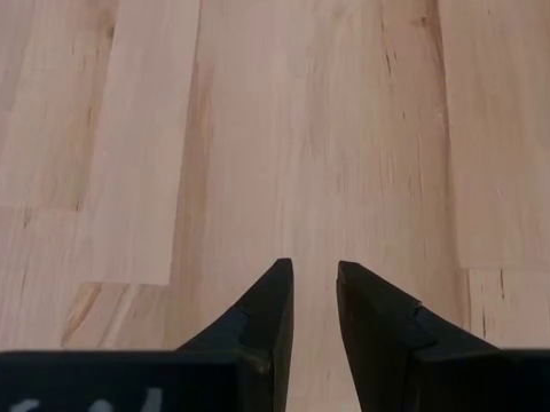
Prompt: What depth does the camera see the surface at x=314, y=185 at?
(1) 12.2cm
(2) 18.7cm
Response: (2)

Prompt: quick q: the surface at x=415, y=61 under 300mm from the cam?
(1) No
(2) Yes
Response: (2)

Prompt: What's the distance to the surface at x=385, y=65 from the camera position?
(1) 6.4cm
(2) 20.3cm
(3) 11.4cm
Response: (2)

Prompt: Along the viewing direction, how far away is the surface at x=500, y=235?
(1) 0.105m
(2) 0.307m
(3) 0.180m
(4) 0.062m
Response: (3)

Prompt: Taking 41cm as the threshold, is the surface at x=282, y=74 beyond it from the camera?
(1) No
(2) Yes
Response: (1)

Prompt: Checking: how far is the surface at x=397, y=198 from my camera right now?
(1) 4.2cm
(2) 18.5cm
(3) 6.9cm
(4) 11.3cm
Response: (2)

